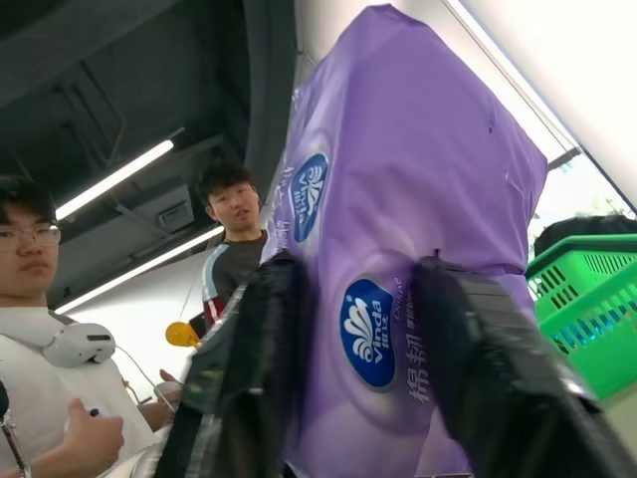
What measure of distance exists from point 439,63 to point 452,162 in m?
0.033

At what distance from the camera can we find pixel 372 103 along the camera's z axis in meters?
0.106

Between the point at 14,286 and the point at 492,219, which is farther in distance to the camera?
the point at 14,286

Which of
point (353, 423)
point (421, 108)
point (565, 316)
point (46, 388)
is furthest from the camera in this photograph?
point (46, 388)

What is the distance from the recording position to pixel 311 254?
92 millimetres

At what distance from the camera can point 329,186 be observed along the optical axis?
0.096 metres

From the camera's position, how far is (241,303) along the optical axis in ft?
0.232

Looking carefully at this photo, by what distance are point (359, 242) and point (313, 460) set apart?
0.155ft

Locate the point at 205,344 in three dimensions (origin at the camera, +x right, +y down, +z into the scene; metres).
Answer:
(-0.018, 0.018, 0.067)

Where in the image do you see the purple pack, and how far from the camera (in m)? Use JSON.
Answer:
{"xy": [398, 229], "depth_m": 0.099}

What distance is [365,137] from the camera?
102 mm

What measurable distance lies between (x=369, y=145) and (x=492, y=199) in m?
0.045

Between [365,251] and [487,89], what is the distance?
79mm

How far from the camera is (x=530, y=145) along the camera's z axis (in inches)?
5.53

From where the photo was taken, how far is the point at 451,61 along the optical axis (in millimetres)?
122

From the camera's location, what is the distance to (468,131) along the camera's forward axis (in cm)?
11.8

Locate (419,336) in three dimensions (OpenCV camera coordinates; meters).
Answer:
(0.024, 0.022, 0.090)

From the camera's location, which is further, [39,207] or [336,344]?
[39,207]
